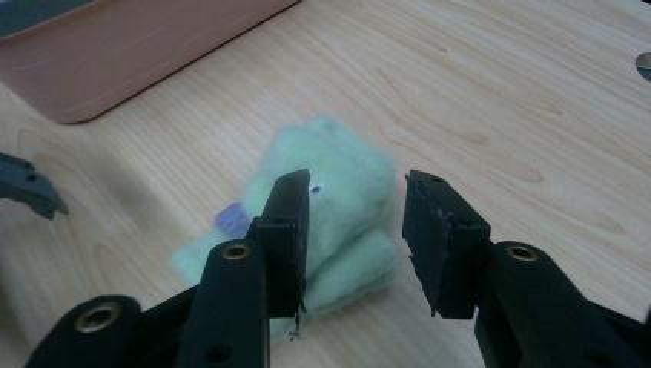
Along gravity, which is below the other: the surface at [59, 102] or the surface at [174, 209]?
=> surface at [174, 209]
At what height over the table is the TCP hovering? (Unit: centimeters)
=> 8.2
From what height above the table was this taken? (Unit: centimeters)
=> 18.2
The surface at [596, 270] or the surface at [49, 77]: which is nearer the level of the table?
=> surface at [596, 270]
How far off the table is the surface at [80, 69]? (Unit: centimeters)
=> 4.0
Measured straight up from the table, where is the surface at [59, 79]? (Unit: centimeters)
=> 3.9
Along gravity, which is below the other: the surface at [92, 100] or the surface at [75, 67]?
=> surface at [92, 100]
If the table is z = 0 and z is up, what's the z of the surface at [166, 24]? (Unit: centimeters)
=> 4.1
